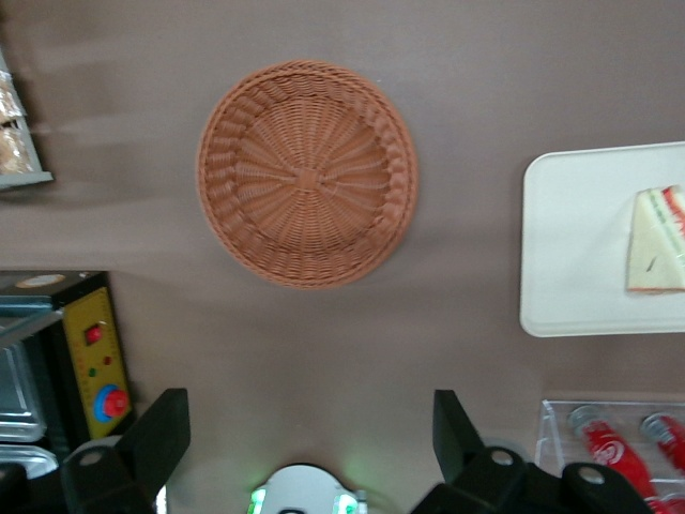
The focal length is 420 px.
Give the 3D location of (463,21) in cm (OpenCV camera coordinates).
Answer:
(14.9, -30.2, 51.8)

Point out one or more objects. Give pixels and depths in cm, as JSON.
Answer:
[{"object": "basket", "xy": [308, 174], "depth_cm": 57.6}, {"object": "sandwich", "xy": [656, 242], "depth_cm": 56.5}, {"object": "tray", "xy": [583, 242], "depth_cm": 57.6}]

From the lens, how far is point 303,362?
0.678 metres

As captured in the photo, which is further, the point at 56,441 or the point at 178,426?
the point at 56,441

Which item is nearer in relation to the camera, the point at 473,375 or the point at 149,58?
the point at 149,58

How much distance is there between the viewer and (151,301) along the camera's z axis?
2.217ft

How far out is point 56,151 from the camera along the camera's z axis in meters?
0.620

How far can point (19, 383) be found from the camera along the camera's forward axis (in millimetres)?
609

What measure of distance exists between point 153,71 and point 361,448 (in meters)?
0.671

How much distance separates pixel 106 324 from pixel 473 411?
0.604 m

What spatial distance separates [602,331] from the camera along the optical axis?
609 mm

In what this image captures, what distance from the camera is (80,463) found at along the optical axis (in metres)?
0.102

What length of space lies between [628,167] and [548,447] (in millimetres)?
444

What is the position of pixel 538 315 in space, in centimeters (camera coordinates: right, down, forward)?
(28.7, 7.8, 61.3)

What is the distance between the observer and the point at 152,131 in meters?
0.597

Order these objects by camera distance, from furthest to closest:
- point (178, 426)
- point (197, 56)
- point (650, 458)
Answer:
1. point (650, 458)
2. point (197, 56)
3. point (178, 426)

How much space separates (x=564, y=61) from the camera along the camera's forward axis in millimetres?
519

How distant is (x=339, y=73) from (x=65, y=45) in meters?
0.399
